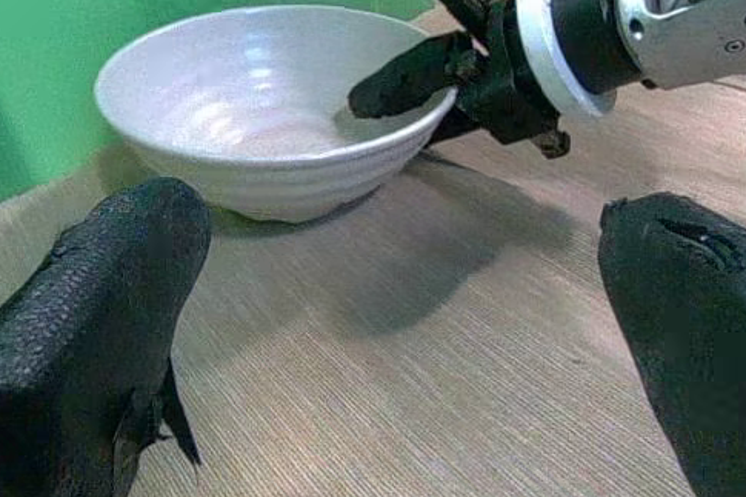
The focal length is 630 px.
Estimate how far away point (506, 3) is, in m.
0.25
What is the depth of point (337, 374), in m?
0.22
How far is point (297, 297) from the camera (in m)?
0.25
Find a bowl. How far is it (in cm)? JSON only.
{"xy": [226, 99], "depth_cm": 33.4}
